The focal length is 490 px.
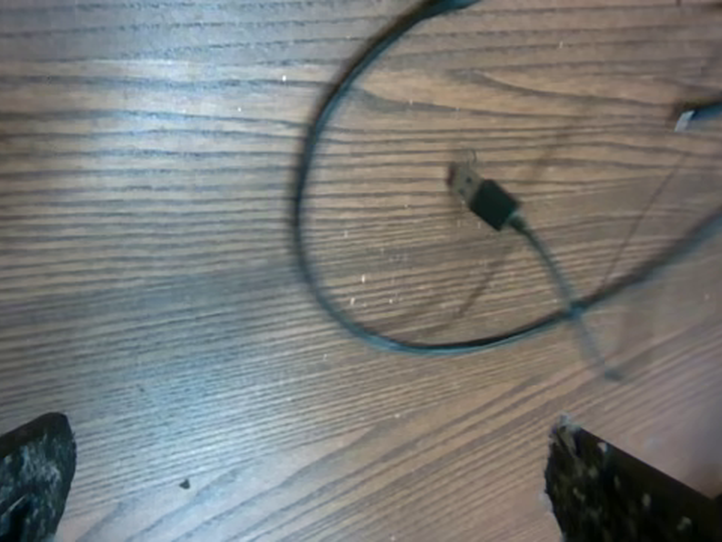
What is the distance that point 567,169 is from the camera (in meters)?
0.255

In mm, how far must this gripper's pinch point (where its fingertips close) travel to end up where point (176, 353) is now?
105

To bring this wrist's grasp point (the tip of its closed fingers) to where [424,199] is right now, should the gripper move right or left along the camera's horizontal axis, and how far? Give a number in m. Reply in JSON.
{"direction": "right", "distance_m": 0.037}

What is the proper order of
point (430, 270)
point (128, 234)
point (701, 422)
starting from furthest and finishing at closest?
point (701, 422)
point (430, 270)
point (128, 234)

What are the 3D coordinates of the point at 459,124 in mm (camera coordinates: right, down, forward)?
(42, -63, 214)

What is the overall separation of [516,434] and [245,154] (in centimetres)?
23.6

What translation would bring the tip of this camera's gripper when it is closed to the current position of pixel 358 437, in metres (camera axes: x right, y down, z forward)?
(0.008, 0.048, 0.146)

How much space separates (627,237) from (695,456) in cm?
26.4

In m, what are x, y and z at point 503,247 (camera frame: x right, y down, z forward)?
(0.070, -0.012, 0.249)

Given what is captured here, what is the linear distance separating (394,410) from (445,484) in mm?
73

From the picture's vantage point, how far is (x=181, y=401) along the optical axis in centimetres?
18.7

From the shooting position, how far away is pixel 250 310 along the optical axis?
190 mm

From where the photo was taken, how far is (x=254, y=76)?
0.165 meters

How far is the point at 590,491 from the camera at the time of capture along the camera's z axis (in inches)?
3.35

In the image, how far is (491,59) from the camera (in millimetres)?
212

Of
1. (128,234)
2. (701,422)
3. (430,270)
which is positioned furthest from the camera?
(701,422)

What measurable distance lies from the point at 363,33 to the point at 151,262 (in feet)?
0.372

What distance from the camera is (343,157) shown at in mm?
191

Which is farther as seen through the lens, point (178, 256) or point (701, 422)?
point (701, 422)

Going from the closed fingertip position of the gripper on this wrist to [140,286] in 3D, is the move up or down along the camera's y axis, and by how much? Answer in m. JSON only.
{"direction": "up", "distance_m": 0.028}

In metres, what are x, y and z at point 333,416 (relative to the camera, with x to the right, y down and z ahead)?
(-0.013, 0.068, 0.228)

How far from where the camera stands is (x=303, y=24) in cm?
16.8

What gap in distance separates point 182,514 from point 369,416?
9.5 cm

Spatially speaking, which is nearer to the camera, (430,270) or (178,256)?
(178,256)

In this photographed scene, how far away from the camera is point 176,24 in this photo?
0.487 feet

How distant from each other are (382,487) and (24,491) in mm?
212

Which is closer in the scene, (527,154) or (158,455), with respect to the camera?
(158,455)
